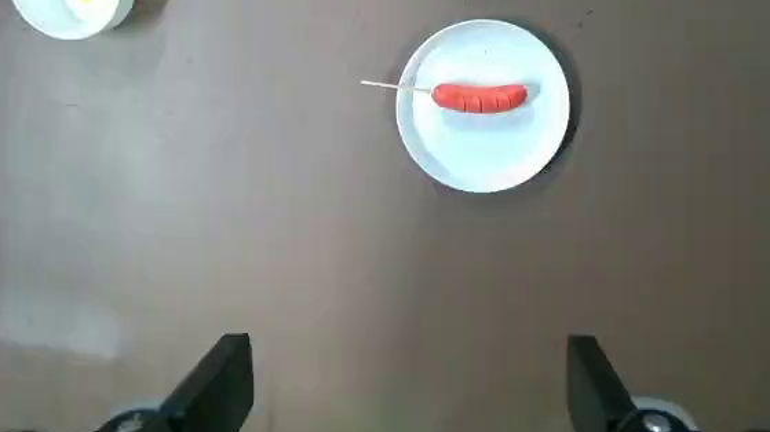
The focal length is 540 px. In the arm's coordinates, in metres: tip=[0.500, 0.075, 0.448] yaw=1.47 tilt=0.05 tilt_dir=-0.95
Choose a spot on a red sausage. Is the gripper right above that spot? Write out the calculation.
Red sausage: at (455, 96)
Where the gripper would land: (452, 142)
Gap right in the image ≈ 0.004 m
Gap up in the image ≈ 0.052 m
Image right, in the arm's axes = (cos(yaw), sin(yaw)) = (cos(1.47), sin(1.47)) = (0.101, 0.995)
Image up, in the arm's axes = (-sin(yaw), cos(yaw)) = (-0.995, 0.101)
Move = gap right × image right + gap up × image up = 0.004 × (0.101, 0.995) + 0.052 × (-0.995, 0.101) = (-0.051, 0.009) m
Target = tip + move = (0.500, 0.075) + (-0.051, 0.009) = (0.449, 0.084) m
Distance to move = √((-0.051)² + 0.009²) = 0.052 m
Lined up (within 0.02 m)? 0.052 ≥ 0.02, so no
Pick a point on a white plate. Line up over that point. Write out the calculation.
White plate: at (473, 152)
Where the gripper would land: (452, 142)
Gap right in the image ≈ 0.022 m
Gap up in the image ≈ -0.011 m
Image right, in the arm's axes = (cos(yaw), sin(yaw)) = (cos(1.47), sin(1.47)) = (0.101, 0.995)
Image up, in the arm's axes = (-sin(yaw), cos(yaw)) = (-0.995, 0.101)
Move = gap right × image right + gap up × image up = 0.022 × (0.101, 0.995) + (-0.011) × (-0.995, 0.101) = (0.013, 0.021) m
Target = tip + move = (0.500, 0.075) + (0.013, 0.021) = (0.513, 0.096) m
Distance to move = √(0.013² + 0.021²) = 0.025 m
Lined up before moving (within 0.02 m)? 0.025 ≥ 0.02, so no
